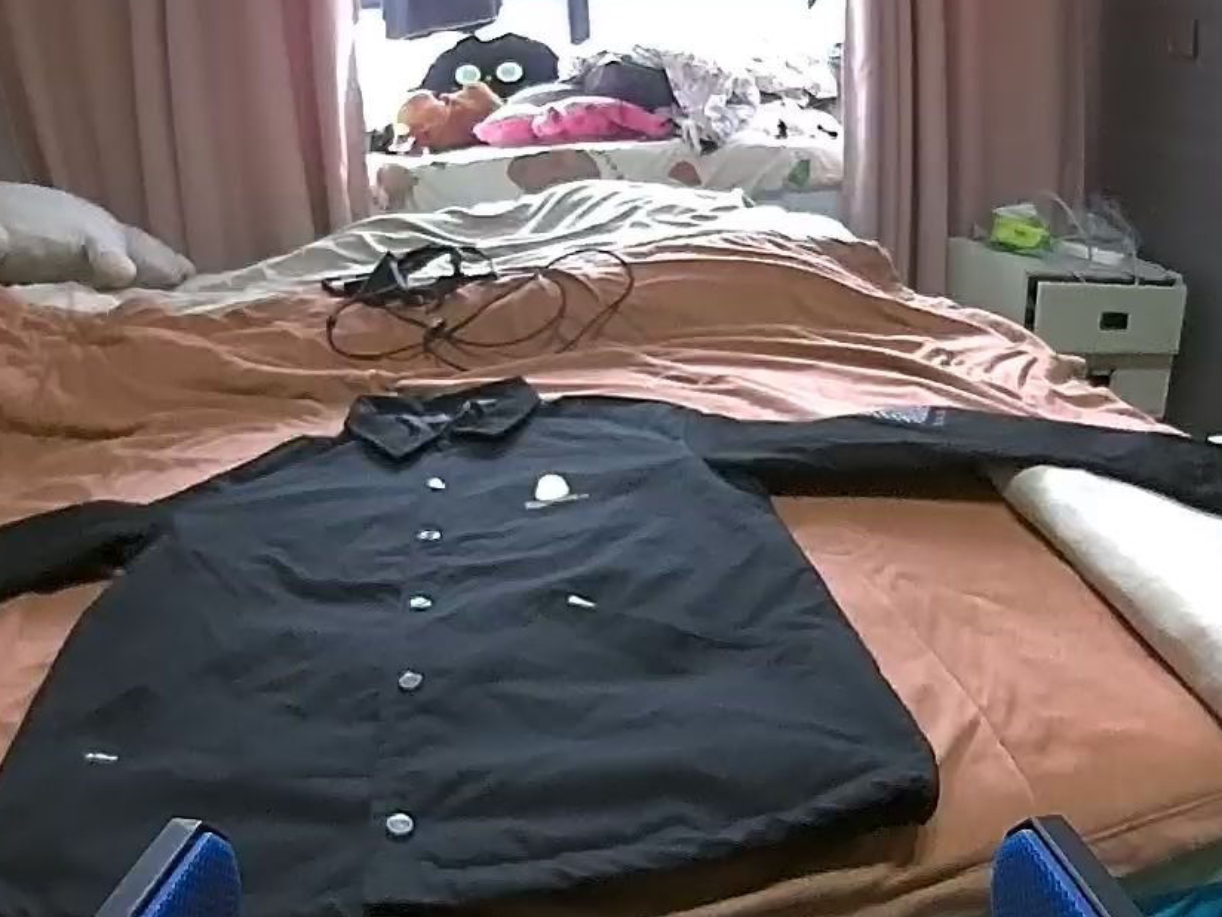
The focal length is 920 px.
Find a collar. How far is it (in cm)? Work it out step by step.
Location: (396, 425)
Opposite edges: (347, 432), (536, 410)
Size in pixels = sqrt((536 - 347)**2 + (432 - 410)**2) = 190 px
True size ~ 18.2 cm
Depth = focal length * true size / size in pixels = 920 * 18.2 / 190 = 88.1 cm
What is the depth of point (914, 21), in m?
1.617
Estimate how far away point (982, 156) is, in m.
1.771
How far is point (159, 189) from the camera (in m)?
1.661
